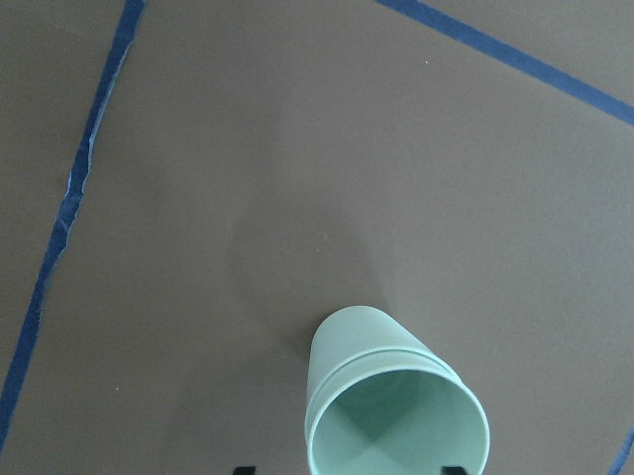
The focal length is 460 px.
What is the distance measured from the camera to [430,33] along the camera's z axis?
0.256m

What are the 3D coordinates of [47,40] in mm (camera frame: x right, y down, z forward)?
(-139, -103, 235)

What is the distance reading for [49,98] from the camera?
24.0cm

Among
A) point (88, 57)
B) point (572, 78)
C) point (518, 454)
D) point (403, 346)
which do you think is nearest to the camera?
point (403, 346)

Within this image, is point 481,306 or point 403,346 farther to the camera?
point 481,306

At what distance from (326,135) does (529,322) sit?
0.175 metres

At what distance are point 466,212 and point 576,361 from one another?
129 mm

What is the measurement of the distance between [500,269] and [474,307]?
2.9cm

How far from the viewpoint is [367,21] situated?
25.1 centimetres

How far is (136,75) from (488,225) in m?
0.217

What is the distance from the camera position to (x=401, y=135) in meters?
0.264

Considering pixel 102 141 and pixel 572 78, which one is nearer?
pixel 102 141

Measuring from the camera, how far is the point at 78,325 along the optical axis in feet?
0.860

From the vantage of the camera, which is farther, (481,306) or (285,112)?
(481,306)

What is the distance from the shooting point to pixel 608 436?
0.316 meters

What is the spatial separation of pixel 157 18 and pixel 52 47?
0.056 m

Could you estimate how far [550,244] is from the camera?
0.286 m

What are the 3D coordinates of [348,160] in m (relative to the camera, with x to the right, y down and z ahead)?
(0.018, -0.045, 0.263)

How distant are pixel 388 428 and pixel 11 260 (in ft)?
0.732

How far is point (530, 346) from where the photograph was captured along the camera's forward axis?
29.7 cm

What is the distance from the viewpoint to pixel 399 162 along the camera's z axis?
26.7 cm

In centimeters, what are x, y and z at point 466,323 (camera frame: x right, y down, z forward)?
(9.3, 5.2, 28.9)

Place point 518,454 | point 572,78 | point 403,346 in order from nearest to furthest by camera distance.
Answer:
point 403,346, point 572,78, point 518,454
